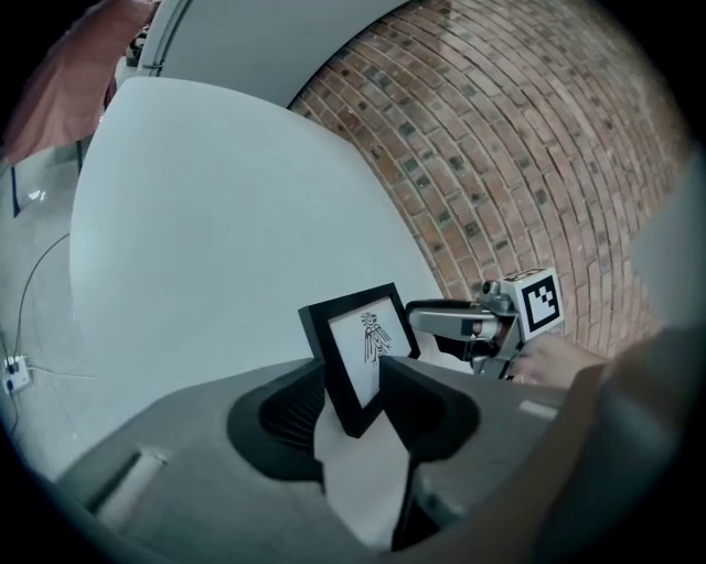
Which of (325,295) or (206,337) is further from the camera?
(325,295)

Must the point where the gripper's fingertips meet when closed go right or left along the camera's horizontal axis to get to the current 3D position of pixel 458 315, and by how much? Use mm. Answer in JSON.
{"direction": "right", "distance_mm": 112}

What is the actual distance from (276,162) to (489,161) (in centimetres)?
53.6

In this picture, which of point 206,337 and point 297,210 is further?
point 297,210

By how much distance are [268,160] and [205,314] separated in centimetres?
18.7

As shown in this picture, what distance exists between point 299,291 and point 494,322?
0.699 feet

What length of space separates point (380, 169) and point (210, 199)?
535 mm

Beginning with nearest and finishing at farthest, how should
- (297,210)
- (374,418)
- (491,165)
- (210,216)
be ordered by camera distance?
(210,216)
(374,418)
(297,210)
(491,165)

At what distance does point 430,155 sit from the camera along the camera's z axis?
15.93 inches

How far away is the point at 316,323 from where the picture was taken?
4.90 inches

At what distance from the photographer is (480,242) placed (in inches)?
16.61

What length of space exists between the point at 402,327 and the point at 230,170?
0.269 metres

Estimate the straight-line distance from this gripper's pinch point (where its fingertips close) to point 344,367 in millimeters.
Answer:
31

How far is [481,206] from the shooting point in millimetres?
387

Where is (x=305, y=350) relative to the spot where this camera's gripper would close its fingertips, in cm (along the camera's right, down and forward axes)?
(-4.4, 0.1, 0.8)

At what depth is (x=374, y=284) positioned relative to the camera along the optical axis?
225 mm

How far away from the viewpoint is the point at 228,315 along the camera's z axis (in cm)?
8.9

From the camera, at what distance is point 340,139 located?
42.3 centimetres

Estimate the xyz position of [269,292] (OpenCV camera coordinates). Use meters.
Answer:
(-0.061, 0.010, 0.115)

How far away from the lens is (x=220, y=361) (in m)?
0.075

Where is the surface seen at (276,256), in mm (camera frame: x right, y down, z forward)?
(-63, -19, 131)

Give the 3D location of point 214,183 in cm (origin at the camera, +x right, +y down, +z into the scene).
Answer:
(-11.8, -8.2, 10.7)

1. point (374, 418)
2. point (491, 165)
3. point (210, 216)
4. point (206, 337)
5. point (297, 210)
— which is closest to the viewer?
point (206, 337)

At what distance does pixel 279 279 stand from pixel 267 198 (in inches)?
3.39

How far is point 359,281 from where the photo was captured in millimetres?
201

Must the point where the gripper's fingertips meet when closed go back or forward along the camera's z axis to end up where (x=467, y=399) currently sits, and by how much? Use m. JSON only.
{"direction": "back", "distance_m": 0.069}
